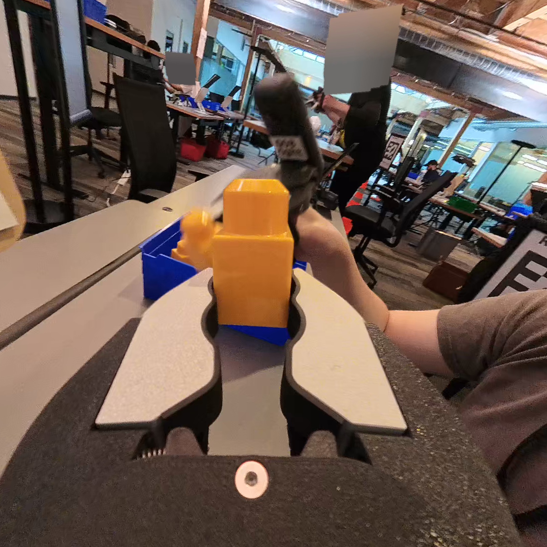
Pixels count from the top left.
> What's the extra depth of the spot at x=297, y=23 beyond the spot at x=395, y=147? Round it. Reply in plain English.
From the camera, the spot at x=297, y=23 is more distant than the spot at x=395, y=147 by 8ft.
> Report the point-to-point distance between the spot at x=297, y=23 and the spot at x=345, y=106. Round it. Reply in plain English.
The spot at x=345, y=106 lies at a distance from the spot at x=297, y=23 of about 15ft.
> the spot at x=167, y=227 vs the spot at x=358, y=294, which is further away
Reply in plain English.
Comparing the spot at x=358, y=294 and the spot at x=167, y=227, the more distant object is the spot at x=167, y=227.
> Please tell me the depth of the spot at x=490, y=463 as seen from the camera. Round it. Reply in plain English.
Along the camera's viewing axis, the spot at x=490, y=463 is 1ft out.
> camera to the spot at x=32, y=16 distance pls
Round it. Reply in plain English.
From the viewpoint of this photo, the spot at x=32, y=16 is 6ft away.
